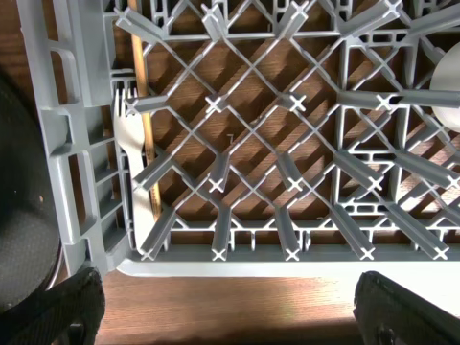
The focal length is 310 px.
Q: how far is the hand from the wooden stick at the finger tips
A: 0.226 meters
